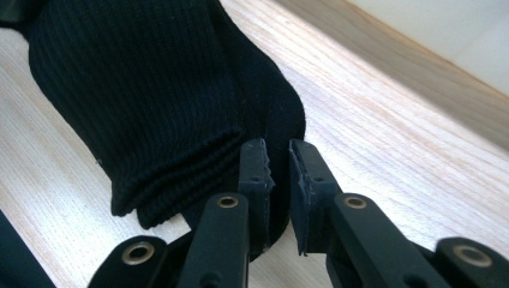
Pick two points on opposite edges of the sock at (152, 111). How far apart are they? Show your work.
True size ~ 9.6 cm
Edges: (51, 101), (304, 127)
Size in the image = sqrt((304 - 51)**2 + (127 - 101)**2) = 254 px
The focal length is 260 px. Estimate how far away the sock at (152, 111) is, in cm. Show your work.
Depth = focal length * true size / size in the image = 260 * 9.6 / 254 = 9.8 cm
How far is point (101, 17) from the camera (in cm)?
8.9
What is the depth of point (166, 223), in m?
0.12
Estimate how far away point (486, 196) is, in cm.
11.7
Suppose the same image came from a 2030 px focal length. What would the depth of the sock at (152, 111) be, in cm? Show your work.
Depth = focal length * true size / size in the image = 2030 * 9.6 / 254 = 76.7 cm
